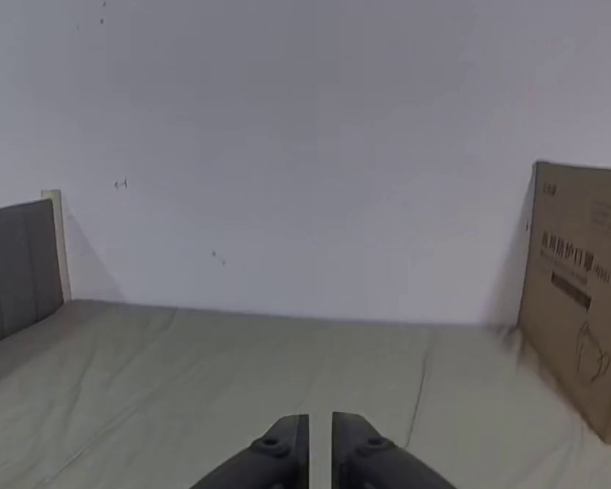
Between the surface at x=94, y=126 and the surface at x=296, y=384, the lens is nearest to the surface at x=296, y=384.
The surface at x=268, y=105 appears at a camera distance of 112.6 centimetres.
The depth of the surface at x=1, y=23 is 116.4 centimetres.
